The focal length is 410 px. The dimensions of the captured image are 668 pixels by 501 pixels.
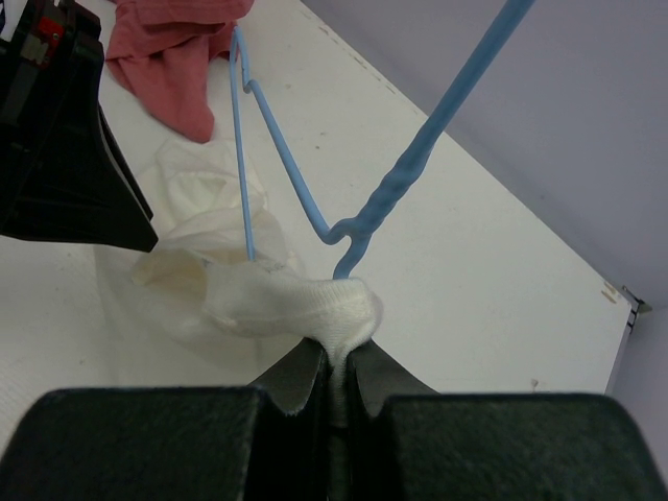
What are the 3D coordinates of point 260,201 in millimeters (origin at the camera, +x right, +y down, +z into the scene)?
(-98, -66, 491)

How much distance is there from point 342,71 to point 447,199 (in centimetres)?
26.2

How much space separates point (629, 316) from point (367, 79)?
581 millimetres

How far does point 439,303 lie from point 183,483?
0.531 metres

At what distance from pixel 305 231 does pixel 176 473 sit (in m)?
0.484

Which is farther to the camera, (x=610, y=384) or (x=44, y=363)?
(x=610, y=384)

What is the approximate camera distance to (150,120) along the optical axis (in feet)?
1.624

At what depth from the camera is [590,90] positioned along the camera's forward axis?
1.785 feet

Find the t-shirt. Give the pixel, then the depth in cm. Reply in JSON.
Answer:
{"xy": [293, 297], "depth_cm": 11.4}

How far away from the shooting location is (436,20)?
605mm

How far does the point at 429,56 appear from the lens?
0.650 meters

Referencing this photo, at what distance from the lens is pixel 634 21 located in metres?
0.473

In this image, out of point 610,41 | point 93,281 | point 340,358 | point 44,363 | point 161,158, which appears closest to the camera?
point 340,358

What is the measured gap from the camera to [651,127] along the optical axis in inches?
20.84

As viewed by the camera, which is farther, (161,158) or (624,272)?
(624,272)

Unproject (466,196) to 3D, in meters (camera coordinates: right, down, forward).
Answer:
(0.191, -0.093, 0.633)

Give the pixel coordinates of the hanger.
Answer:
[402,172]

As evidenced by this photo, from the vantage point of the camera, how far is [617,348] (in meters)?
0.624

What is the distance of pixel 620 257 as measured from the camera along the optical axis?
2.206 ft
